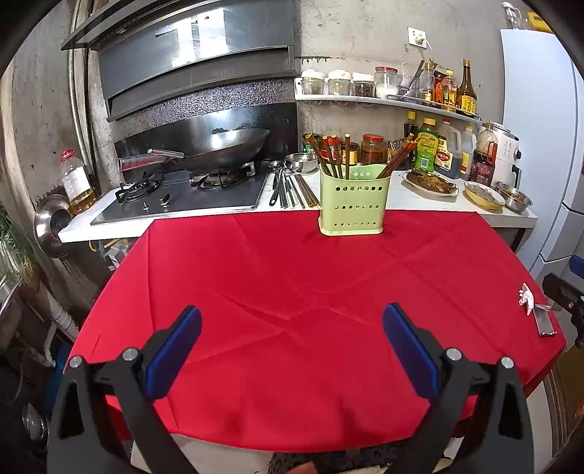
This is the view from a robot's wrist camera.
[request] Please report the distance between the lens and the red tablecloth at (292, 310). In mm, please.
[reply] It's 331mm away.
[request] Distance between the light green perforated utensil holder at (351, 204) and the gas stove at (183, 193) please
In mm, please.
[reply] roughly 576mm
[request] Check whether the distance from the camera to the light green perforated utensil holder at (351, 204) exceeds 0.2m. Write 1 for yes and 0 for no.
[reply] 1
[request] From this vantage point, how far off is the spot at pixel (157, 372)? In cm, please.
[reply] 6.2cm or so.
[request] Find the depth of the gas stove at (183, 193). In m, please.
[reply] Estimated at 0.705m.
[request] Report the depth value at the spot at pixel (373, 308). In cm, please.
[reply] The spot at pixel (373, 308) sits about 32.2cm away.
